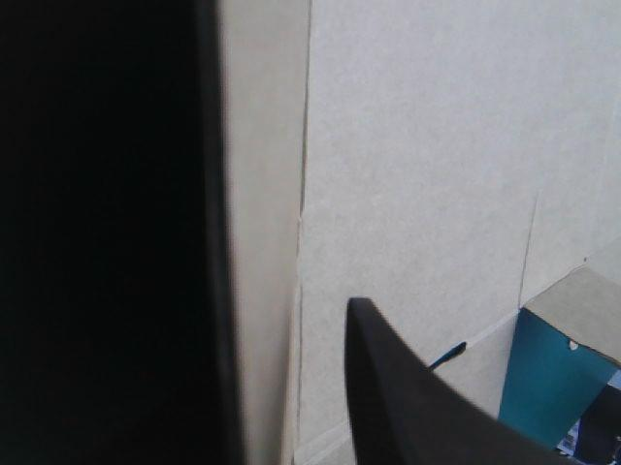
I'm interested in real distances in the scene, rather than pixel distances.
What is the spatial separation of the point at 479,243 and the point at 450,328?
49 mm

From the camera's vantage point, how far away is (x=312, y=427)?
19.7cm

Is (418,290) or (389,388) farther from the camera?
(418,290)

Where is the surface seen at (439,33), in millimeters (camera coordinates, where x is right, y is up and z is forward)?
(52, 69, 190)

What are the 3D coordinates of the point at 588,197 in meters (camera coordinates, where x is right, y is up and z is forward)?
(0.213, 0.009, 0.365)

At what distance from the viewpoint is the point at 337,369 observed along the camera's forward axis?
20.0 cm

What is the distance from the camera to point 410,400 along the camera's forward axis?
0.07 m

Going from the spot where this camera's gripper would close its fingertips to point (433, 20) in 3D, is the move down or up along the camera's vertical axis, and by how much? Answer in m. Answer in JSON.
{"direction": "up", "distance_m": 0.104}

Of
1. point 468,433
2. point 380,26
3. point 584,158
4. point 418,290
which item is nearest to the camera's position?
point 468,433

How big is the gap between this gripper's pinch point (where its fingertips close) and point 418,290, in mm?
121

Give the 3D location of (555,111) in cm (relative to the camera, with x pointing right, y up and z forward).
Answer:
(14.4, 5.6, 27.9)

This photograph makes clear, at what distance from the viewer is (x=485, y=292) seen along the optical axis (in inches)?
10.95

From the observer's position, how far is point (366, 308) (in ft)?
0.36

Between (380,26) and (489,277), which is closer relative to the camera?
(380,26)

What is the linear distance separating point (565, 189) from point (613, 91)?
0.09 m

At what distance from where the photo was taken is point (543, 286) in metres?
0.35

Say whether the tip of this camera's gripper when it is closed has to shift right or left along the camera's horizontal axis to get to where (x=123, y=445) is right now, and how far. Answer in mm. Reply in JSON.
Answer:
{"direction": "left", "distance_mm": 25}

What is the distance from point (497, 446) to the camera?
2.40 inches

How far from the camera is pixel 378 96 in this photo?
17.6 cm

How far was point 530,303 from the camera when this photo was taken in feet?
1.10

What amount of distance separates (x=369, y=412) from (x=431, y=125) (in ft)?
0.47

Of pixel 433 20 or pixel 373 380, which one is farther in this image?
pixel 433 20

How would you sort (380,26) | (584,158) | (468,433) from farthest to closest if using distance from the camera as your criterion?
(584,158) > (380,26) > (468,433)

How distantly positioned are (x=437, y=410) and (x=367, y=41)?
127 mm

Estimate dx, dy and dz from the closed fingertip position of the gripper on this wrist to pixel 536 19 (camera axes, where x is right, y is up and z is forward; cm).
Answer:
(11.1, 12.4, 11.7)

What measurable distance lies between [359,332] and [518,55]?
192mm

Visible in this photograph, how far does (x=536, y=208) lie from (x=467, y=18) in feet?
0.48
